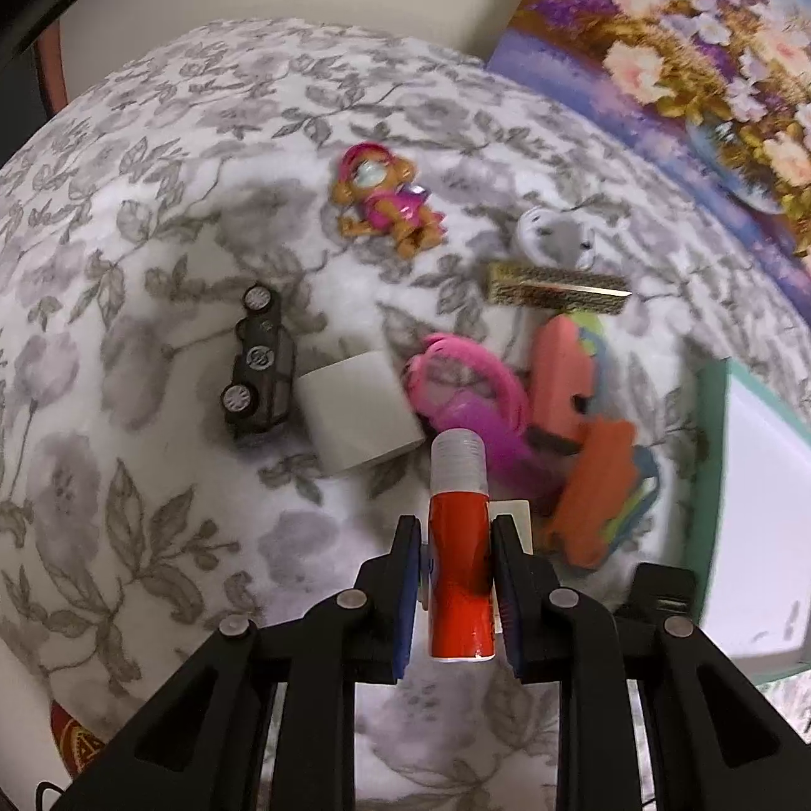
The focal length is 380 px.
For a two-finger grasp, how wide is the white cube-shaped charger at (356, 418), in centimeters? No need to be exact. About 4 cm.
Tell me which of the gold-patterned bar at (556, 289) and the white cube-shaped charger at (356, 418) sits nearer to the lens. The white cube-shaped charger.
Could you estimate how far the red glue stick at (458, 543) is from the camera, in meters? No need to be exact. Looks like 0.11 m.
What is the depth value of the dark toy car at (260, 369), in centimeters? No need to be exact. It's 13 cm away.
